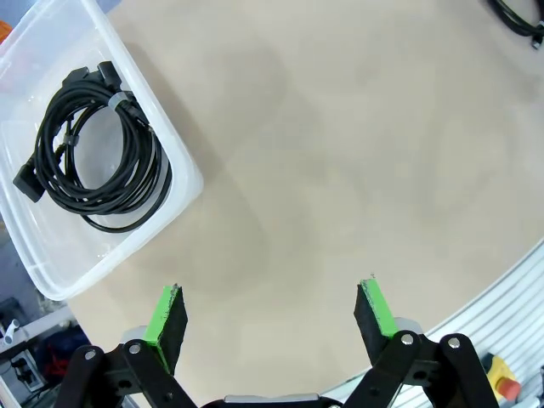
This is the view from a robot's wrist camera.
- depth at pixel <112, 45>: 22.8 cm
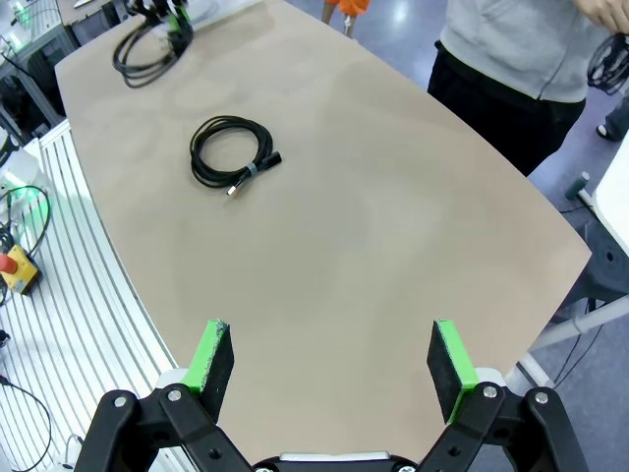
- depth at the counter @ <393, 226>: 48.8 cm
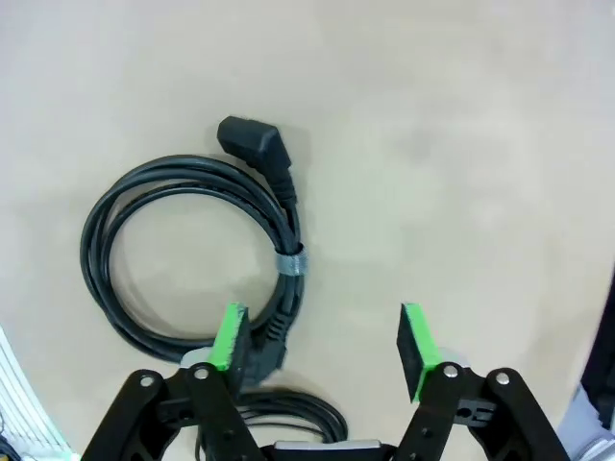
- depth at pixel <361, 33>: 18.1 cm
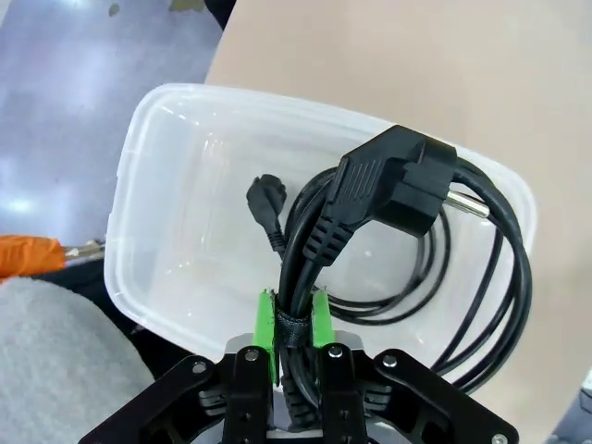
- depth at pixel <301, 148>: 33.6 cm
